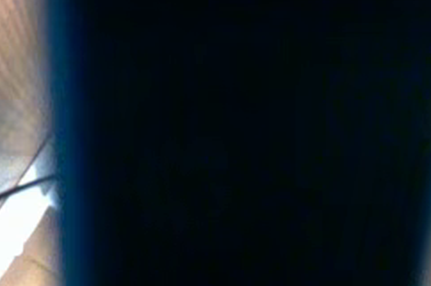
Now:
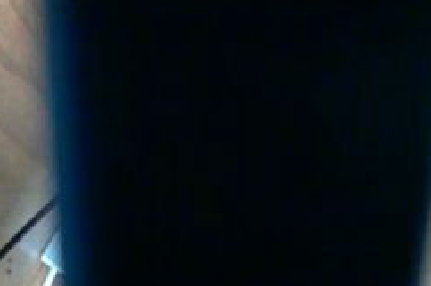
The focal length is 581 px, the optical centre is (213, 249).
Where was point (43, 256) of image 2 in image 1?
out of view
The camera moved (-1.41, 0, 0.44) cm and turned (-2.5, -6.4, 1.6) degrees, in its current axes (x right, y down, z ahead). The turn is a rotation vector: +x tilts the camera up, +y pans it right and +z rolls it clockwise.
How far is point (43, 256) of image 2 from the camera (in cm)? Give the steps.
Same point in image 1: out of view, so can't triangulate
Estimated depth ≈ 52.4 cm
